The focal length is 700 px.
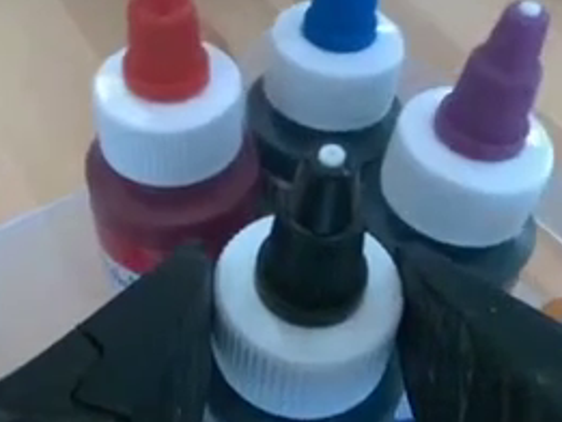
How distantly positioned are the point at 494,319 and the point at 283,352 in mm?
28

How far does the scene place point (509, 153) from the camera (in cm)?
11.8

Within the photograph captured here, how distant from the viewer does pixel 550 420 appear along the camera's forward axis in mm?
66

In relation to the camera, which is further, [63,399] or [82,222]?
[82,222]

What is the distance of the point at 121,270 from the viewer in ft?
0.49

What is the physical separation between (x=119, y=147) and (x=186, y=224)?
0.02 meters

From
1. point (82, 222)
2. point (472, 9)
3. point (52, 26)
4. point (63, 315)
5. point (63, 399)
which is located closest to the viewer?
point (63, 399)

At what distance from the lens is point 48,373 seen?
64 millimetres

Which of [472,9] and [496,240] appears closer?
[496,240]

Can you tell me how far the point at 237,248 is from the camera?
0.10 metres

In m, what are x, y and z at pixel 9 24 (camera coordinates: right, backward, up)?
(-0.118, -0.292, 0.081)

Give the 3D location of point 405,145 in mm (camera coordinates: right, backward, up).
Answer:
(22, -123, 12)

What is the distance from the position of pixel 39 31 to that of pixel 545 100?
0.21 metres

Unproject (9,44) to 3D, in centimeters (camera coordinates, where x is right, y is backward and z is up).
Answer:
(-11.5, -28.5, 7.1)

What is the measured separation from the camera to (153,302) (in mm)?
81

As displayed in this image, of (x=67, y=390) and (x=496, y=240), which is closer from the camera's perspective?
(x=67, y=390)

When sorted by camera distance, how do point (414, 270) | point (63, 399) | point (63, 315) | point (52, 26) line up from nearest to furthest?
1. point (63, 399)
2. point (414, 270)
3. point (63, 315)
4. point (52, 26)

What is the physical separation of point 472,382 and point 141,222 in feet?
0.25

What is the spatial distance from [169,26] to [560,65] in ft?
0.77

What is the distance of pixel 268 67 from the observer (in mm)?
144

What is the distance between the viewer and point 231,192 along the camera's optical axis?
5.25 inches

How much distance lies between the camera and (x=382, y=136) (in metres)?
0.14

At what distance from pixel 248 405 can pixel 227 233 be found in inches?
1.65
